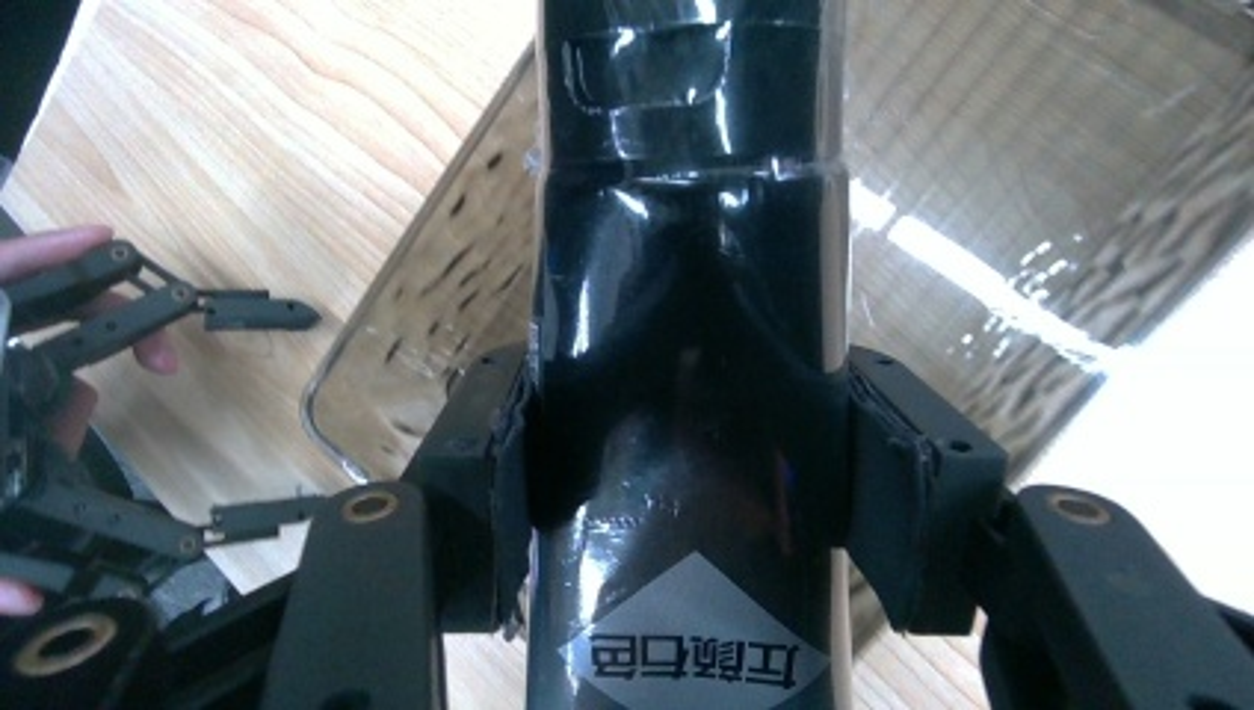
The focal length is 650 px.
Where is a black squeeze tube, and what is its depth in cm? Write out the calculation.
Position in the image: (684, 465)
Edges: (530, 353), (841, 356)
Span in pixels = sqrt((841 - 530)^2 + (356 - 353)^2) = 311 px
Actual span ≈ 3.9 cm
Depth = focal length * actual span / span in pixels = 650 * 3.9 / 311 = 8.2 cm
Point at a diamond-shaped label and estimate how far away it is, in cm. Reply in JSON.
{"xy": [690, 649], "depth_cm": 7.7}
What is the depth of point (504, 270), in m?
0.237
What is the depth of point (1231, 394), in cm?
18.9
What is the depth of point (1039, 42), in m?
0.199
